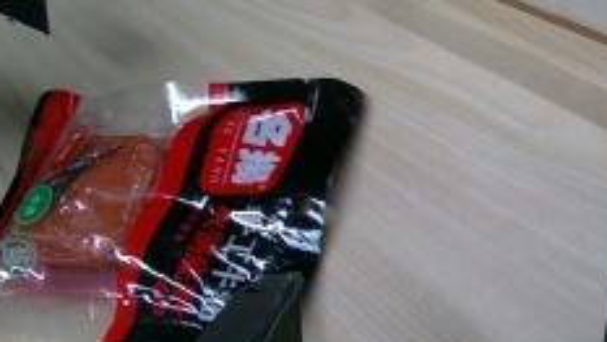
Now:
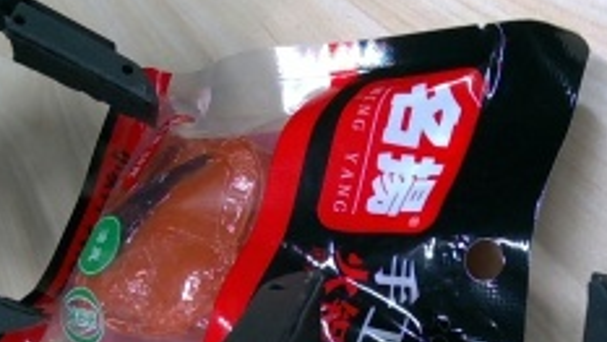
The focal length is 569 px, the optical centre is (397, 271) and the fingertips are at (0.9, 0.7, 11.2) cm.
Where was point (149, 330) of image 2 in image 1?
[72, 256]
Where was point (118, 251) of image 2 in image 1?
[50, 208]
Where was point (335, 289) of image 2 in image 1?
[210, 225]
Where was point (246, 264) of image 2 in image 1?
[148, 215]
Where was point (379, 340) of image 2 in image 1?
[237, 252]
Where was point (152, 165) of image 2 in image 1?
[75, 153]
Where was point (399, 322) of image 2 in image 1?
[250, 242]
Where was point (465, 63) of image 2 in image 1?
[294, 99]
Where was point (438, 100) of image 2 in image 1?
[278, 120]
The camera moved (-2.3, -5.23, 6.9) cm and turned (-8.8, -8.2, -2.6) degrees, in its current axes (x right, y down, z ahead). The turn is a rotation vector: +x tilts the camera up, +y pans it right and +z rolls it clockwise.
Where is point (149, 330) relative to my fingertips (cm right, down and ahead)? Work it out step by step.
Match in image 1: (72, 256)
Lens distortion: small
With the camera's turn undone = (72, 256) rotated by (8.8, 8.2, 2.6) degrees = (171, 159)
Parallax in y = 159 - 330 = -171 px
Pixels from centre = 159 - 271 = -112 px
Depth = (focal length · move down - pixels from centre · move ahead) / parallax = (569 · (-5.23) - (-112) · 6.9) / (-171) = (-2975.87 - (-772.8)) / (-171) = -2203.07 / (-171) = 12.9 cm
Right of the camera = (x - centre x) · depth / focal length = (149 - 397) · 12.9 / 569 = -5.6 cm
Down from the camera = (y - centre y) · depth / focal length = (330 - 271) · 12.9 / 569 = 1.3 cm
From the fingertips = (right, down, depth) - fingertips = (-5.6, 1.3, 12.9) - (0.9, 0.7, 11.2) = (-6.5, 0.6, 1.7) cm
If I closed now, would that point be between the fingertips? no
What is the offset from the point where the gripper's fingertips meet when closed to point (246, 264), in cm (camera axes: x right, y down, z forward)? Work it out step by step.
Match in image 1: (148, 215)
Lens distortion: small
With the camera's turn undone = (148, 215) rotated by (8.8, 8.2, 2.6) degrees = (239, 120)
Parallax in y = 120 - 264 = -144 px
Pixels from centre = 120 - 271 = -151 px
Depth = (focal length · move down - pixels from centre · move ahead) / parallax = (569 · (-5.23) - (-151) · 6.9) / (-144) = (-2975.87 - (-1041.9)) / (-144) = -1933.97 / (-144) = 13.4 cm
Right of the camera = (x - centre x) · depth / focal length = (246 - 397) · 13.4 / 569 = -3.6 cm
Down from the camera = (y - centre y) · depth / focal length = (264 - 271) · 13.4 / 569 = -0.2 cm
From the fingertips = (right, down, depth) - fingertips = (-3.6, -0.2, 13.4) - (0.9, 0.7, 11.2) = (-4.5, -0.9, 2.2) cm
If I closed now, would that point be between the fingertips? no
